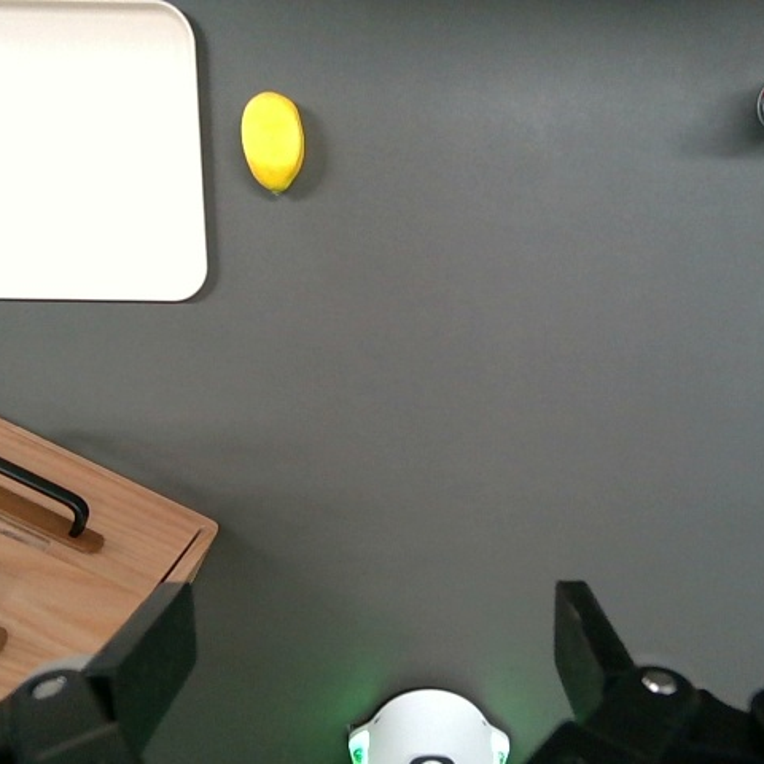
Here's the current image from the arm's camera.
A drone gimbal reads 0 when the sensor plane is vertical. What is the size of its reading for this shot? Approx. 77°
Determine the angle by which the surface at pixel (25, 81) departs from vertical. Approx. 90°
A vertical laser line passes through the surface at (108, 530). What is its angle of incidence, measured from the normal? Approx. 87°
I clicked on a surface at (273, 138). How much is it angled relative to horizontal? Approx. 5°
